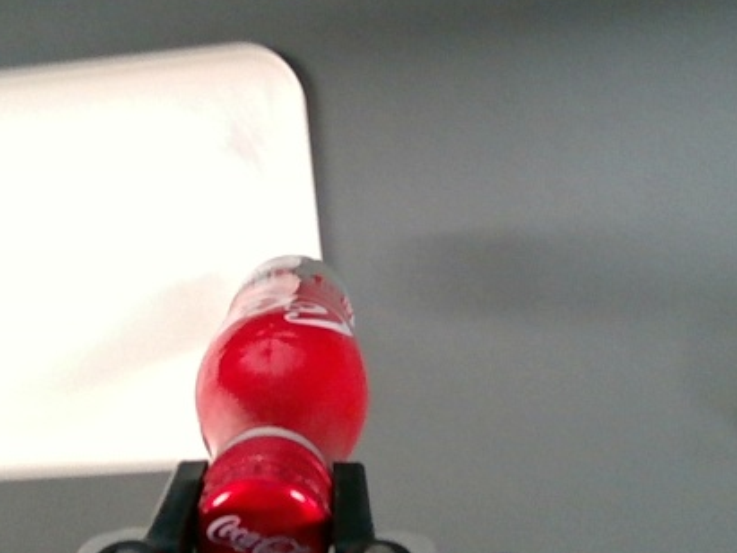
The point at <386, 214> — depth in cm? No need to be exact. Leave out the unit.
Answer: 44
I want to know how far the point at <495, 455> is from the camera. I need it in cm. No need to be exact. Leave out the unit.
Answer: 49
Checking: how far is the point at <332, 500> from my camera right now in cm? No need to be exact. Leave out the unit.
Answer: 14
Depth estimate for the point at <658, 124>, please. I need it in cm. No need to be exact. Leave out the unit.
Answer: 44
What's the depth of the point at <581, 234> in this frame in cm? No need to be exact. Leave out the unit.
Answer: 45
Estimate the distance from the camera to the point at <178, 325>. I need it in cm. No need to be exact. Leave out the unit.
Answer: 45
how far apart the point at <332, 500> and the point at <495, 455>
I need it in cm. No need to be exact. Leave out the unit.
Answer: 37
